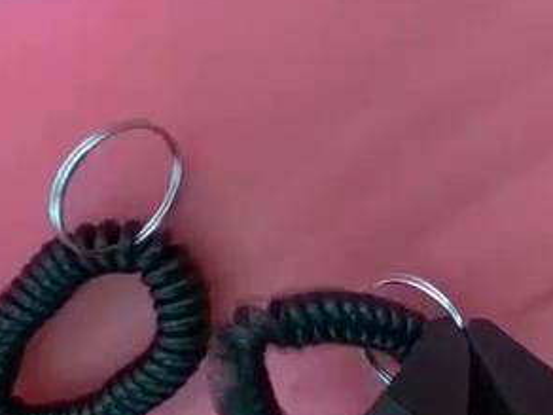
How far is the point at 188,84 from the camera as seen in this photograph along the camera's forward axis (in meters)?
0.115

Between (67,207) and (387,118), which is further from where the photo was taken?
(67,207)

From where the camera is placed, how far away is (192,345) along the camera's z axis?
0.117 metres

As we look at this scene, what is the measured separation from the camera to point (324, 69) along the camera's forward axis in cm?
10.8

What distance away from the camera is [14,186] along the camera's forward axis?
5.04 inches

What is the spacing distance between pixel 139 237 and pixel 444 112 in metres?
0.059

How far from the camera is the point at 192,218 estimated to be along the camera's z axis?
0.120 meters

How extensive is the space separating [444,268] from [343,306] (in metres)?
0.020

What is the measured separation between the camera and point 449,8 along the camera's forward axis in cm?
10.0

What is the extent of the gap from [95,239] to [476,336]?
7.0 centimetres

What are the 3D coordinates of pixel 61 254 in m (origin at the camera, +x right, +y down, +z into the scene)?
(-0.038, 0.009, 0.121)

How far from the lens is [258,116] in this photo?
11.2 centimetres

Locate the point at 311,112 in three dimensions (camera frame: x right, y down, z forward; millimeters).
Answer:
(6, -17, 110)

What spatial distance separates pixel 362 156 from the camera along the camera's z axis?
109 millimetres

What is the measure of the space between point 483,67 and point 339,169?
31 mm

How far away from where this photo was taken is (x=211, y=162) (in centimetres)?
11.7

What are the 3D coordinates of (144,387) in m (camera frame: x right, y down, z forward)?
(-0.024, 0.034, 0.121)

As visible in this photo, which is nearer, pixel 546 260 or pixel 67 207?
pixel 546 260

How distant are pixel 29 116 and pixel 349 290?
6.7 centimetres

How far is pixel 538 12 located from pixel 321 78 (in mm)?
38
